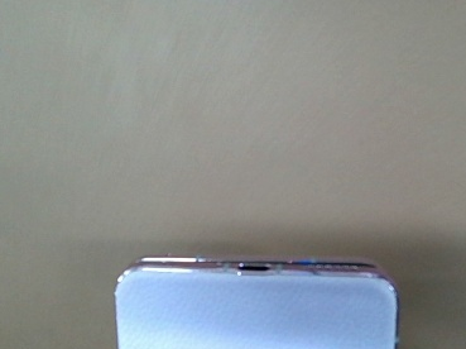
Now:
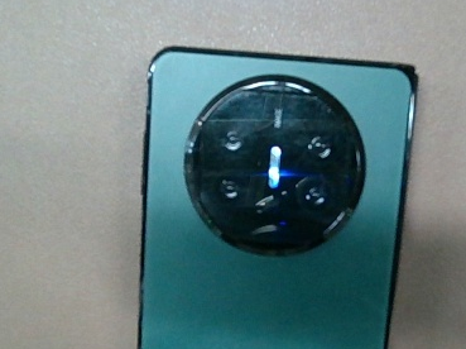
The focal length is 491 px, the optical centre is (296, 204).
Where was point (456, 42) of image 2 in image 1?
[318, 188]
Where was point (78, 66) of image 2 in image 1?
[35, 211]
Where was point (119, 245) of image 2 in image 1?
[71, 345]
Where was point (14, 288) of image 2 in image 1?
out of view
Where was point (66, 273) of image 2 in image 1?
out of view
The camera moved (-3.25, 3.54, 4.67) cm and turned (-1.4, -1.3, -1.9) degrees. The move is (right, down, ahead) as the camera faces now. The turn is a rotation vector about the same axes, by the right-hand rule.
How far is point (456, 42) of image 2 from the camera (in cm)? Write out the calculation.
Same point in image 1: (318, 188)
Lens distortion: small
With the camera's turn undone = (318, 188) rotated by (1.4, 1.3, 1.9) degrees = (330, 177)
Parallax in y = 177 − 42 = 135 px
Pixels from centre = 177 − 204 = -27 px
Depth = (focal length × move down − pixels from centre × move ahead) / parallax = (491 × 3.54 − (-27) × 4.67) / 135 = (1738.14 − (-126.09)) / 135 = 1864.23 / 135 = 13.8 cm
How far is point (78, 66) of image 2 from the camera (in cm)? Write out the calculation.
Same point in image 1: (35, 211)
Lens distortion: small
With the camera's turn undone = (35, 211) rotated by (1.4, 1.3, 1.9) degrees = (49, 191)
Parallax in y = 191 − 66 = 125 px
Pixels from centre = 191 − 204 = -13 px
Depth = (focal length × move down − pixels from centre × move ahead) / parallax = (491 × 3.54 − (-13) × 4.67) / 125 = (1738.14 − (-60.71)) / 125 = 1798.85 / 125 = 14.4 cm
